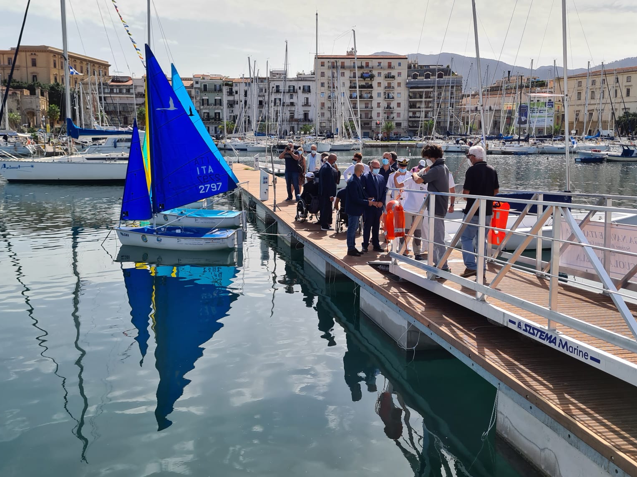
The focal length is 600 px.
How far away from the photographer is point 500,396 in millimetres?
6697

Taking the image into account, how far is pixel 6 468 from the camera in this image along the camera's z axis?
21.2ft

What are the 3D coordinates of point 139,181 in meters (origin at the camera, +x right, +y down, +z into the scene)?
(-5.21, -1.66, 17.40)

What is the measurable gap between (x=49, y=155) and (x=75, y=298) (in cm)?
4025

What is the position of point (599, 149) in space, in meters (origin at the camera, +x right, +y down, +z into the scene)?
(34.69, -11.05, 74.63)

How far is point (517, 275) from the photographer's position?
30.2 feet

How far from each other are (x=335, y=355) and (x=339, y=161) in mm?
57792

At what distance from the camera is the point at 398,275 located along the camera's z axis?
10364 mm

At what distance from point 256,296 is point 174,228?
18.8ft

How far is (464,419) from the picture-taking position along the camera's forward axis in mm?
7794

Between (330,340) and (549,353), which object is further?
(330,340)

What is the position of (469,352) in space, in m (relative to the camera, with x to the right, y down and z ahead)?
(1.74, 1.31, 6.97)

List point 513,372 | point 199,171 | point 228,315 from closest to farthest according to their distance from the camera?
point 513,372 → point 228,315 → point 199,171

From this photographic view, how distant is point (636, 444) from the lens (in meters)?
4.87

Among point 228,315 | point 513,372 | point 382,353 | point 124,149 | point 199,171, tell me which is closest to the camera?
point 513,372

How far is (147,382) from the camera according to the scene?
884cm

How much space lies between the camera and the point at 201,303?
13071 millimetres

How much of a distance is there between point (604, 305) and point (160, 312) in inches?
331

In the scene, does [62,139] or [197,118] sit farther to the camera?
[62,139]

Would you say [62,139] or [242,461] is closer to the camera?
[242,461]

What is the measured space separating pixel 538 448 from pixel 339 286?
8.45 metres

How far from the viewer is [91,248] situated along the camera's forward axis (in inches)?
734

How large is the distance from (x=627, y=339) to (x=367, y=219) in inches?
320
